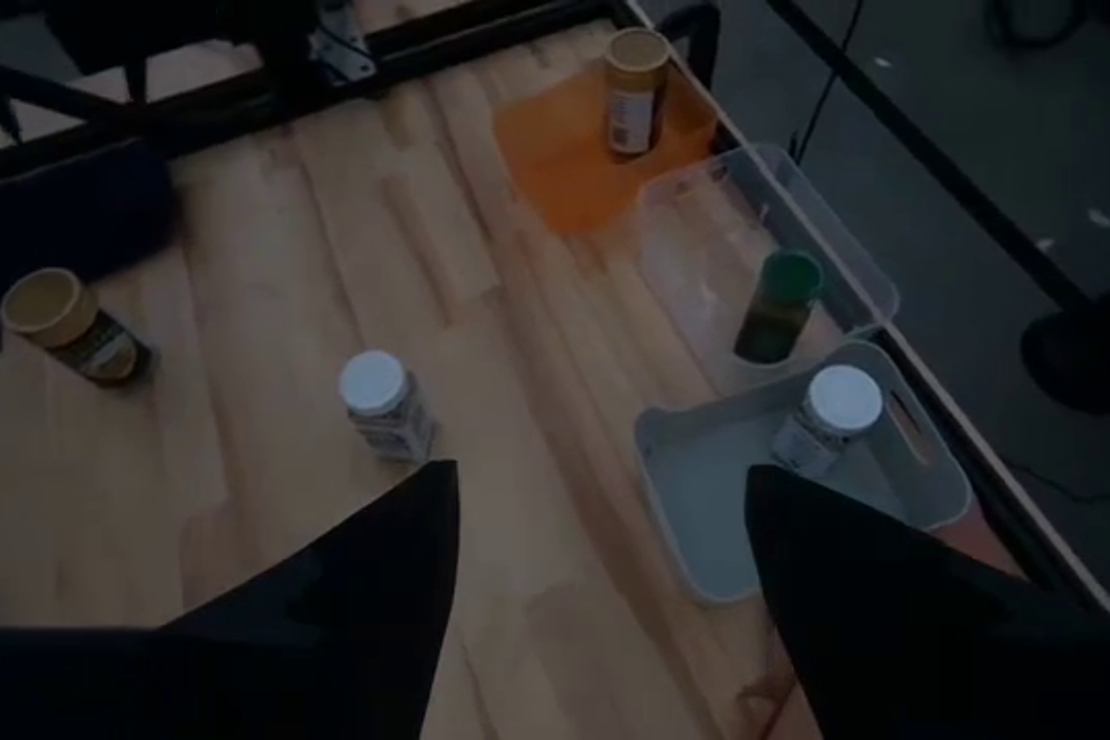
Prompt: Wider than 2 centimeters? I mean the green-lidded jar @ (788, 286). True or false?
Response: true

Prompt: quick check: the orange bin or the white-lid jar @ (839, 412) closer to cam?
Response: The white-lid jar is closer.

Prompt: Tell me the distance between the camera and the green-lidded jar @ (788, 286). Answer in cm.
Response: Its depth is about 47.3 centimeters.

